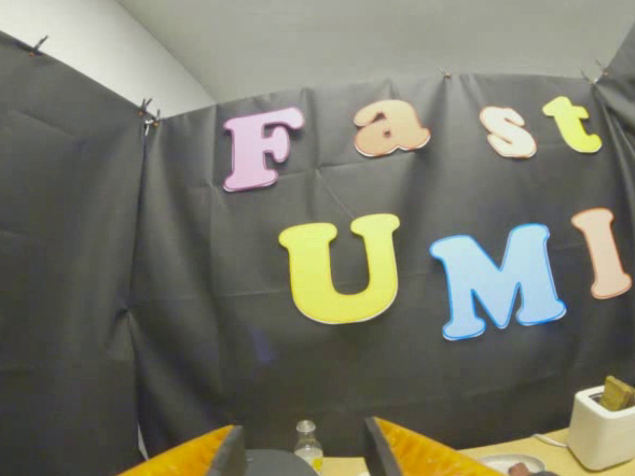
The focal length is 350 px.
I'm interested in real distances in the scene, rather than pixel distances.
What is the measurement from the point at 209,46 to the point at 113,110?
6.134ft

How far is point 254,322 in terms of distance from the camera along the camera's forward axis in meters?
0.974

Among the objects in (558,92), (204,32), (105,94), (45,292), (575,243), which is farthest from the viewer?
(204,32)

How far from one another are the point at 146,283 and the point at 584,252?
1.430 m

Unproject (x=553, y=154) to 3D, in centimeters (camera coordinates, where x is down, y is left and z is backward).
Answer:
(-33.1, -80.6, -94.2)

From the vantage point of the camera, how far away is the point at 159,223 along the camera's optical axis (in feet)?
3.743

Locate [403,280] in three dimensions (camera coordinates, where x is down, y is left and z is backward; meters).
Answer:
(0.134, -0.242, -0.935)

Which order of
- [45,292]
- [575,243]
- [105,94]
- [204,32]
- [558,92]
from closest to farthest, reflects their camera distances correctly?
[45,292], [575,243], [558,92], [105,94], [204,32]

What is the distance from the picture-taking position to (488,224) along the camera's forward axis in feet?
3.037

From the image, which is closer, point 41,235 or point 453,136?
point 41,235

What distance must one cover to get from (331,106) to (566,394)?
1377 millimetres

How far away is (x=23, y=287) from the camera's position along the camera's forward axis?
67.4 centimetres

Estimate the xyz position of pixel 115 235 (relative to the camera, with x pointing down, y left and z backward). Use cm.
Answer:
(-1.7, 71.0, -106.6)

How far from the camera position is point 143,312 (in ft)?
3.350

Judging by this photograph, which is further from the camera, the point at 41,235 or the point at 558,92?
the point at 558,92

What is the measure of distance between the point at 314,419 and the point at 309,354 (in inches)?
8.76

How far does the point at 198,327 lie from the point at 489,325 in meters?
0.860

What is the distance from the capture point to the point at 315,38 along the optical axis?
2.321 m

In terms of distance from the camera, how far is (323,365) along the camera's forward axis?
900 millimetres

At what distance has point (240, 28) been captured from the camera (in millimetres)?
2301

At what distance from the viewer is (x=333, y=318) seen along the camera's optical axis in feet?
3.030

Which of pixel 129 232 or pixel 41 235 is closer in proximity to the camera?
pixel 41 235

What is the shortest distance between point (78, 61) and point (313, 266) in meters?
2.007
